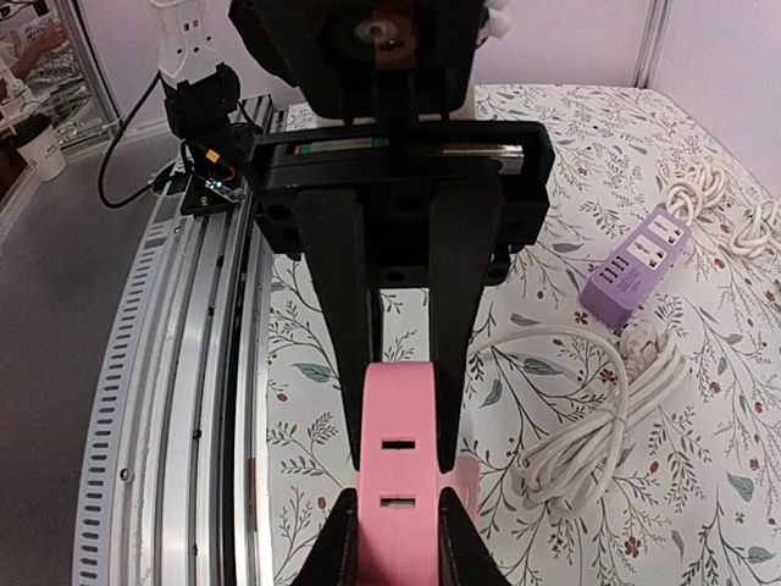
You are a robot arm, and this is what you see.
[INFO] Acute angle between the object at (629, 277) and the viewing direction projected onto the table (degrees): 56°
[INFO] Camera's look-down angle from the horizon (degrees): 52°
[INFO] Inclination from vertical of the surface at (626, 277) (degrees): 89°
